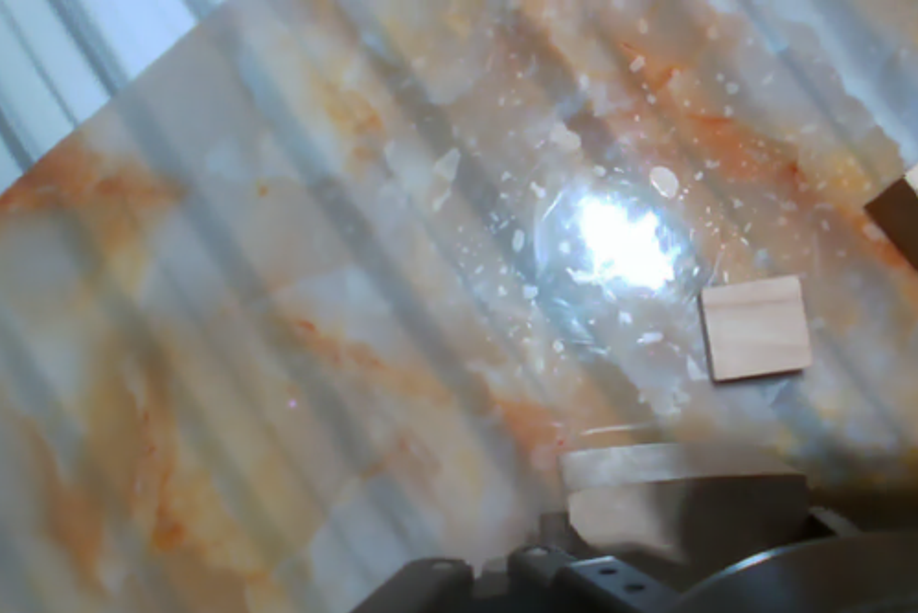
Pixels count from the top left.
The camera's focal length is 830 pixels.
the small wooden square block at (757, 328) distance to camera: 257 millimeters
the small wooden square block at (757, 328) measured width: 30 millimeters
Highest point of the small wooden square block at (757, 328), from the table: 30 millimeters
